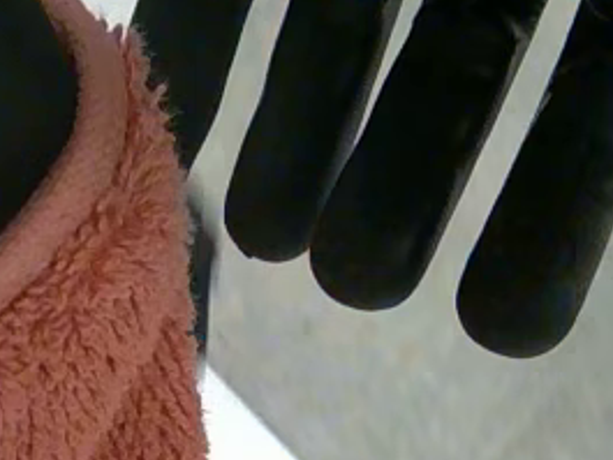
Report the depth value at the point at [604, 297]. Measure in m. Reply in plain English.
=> From where the picture was taken, the point at [604, 297] is about 0.746 meters away.
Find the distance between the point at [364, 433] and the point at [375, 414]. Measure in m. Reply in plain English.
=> The estimated distance from the point at [375, 414] to the point at [364, 433] is 0.021 meters.
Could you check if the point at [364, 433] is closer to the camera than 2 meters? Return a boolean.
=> true
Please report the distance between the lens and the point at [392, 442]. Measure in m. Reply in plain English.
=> The camera sees the point at [392, 442] at a depth of 0.807 meters.
